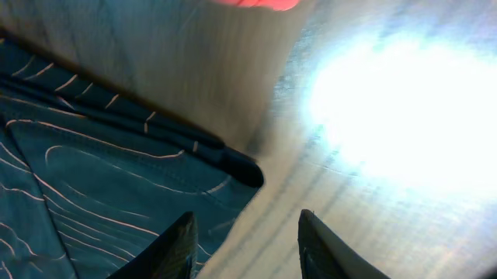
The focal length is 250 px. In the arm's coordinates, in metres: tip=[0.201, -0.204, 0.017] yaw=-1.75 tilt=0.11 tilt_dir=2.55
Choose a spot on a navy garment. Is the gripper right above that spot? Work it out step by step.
Navy garment: pixel (109, 169)
Going straight down, the gripper lands at: (249, 175)
Offset right in the image ≈ -0.069 m
Offset up in the image ≈ 0.002 m
Image right, in the arm's axes = (cos(yaw), sin(yaw)) = (cos(-1.75), sin(-1.75)) = (-0.178, -0.984)
Image up, in the arm's axes = (-sin(yaw), cos(yaw)) = (0.984, -0.178)
Move = offset right × image right + offset up × image up = -0.069 × (-0.178, -0.984) + 0.002 × (0.984, -0.178) = (0.014, 0.068) m
Goal = tip + move = (0.201, -0.204) + (0.014, 0.068) = (0.215, -0.136) m
Length of the move = √(0.014² + 0.068²) = 0.069 m
Lined up (within 0.02 m)? 0.069 ≥ 0.02, so no
